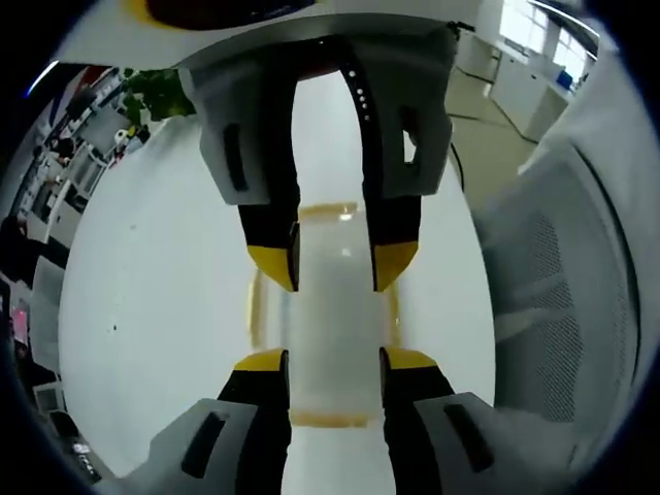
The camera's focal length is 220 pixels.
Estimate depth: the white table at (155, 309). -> 9.3 inches
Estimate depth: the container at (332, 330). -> 8.5 inches
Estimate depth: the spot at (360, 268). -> 9.5 inches
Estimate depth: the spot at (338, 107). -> 14.8 inches
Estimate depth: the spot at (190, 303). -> 9.4 inches
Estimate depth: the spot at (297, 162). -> 12.4 inches
